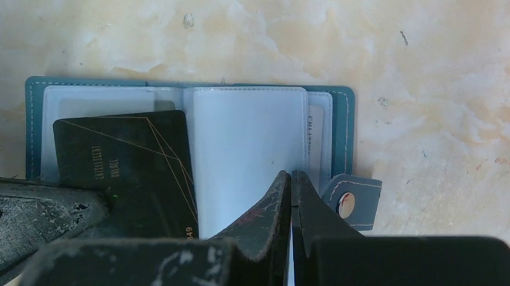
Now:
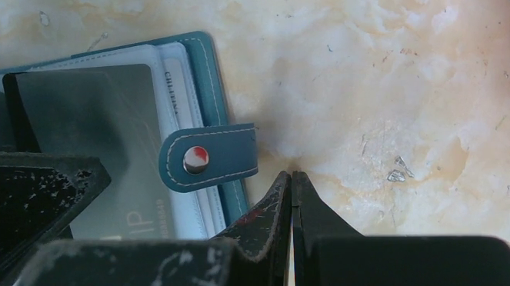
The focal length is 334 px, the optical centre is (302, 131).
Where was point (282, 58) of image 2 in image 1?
[380, 161]
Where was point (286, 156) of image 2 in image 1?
hidden
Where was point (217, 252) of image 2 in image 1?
on the gripper
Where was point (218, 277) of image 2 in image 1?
on the gripper
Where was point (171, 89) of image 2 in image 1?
moved
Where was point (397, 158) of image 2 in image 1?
hidden
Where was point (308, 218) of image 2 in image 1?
on the gripper
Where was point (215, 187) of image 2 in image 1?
hidden
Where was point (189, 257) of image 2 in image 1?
on the gripper
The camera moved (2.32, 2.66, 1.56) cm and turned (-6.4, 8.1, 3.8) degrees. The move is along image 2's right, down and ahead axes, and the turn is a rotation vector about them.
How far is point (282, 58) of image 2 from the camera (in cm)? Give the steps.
Same point in image 1: (380, 161)
Lens distortion: small
Without the rotation = (380, 161) rotated by (6.4, -8.1, -3.8) degrees = (332, 120)
Disparity in y = 120 - 58 = 62 px
Pixels from centre = 120 - 131 = -11 px
Depth = (focal length · move down - pixels from centre · move ahead) / disparity = (334 · 2.66 - (-11) · 1.56) / 62 = (888.44 - (-17.16)) / 62 = 905.6 / 62 = 14.6 cm
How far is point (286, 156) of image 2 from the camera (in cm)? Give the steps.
Same point in image 1: hidden, so can't triangulate
Depth ≈ 15.1 cm
